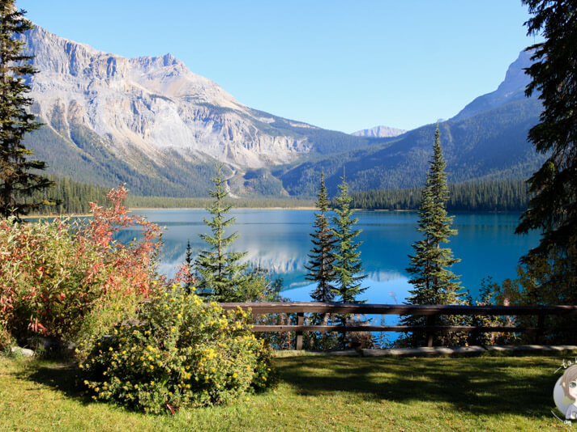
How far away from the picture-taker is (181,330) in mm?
5429

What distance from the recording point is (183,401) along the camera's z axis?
507 centimetres

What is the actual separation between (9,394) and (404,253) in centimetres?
5700

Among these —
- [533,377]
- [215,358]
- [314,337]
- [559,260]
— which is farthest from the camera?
[314,337]

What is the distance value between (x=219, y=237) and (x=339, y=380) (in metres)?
17.0

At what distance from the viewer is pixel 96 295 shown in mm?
7344

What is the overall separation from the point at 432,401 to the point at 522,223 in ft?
27.6

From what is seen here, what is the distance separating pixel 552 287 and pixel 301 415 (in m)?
10.1

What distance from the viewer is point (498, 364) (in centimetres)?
717

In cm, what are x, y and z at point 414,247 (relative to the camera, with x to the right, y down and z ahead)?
(880, 217, 2622)

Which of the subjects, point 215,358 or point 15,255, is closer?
point 215,358

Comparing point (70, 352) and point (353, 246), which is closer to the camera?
point (70, 352)

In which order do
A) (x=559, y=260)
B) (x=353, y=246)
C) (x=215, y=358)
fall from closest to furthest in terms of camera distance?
(x=215, y=358), (x=559, y=260), (x=353, y=246)

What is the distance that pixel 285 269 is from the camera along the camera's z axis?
5377 centimetres

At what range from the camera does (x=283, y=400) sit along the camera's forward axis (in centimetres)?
551

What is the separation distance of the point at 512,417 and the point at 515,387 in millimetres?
1118

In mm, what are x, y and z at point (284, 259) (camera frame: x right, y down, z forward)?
(-547, 6844, 59808)

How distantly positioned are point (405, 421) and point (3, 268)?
22.6 feet

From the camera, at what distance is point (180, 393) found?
5154 millimetres

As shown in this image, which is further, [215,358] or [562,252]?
[562,252]

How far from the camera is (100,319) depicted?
289 inches

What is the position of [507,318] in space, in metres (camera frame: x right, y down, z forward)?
(8.81, 4.12, 15.01)

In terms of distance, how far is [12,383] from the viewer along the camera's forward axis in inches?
216
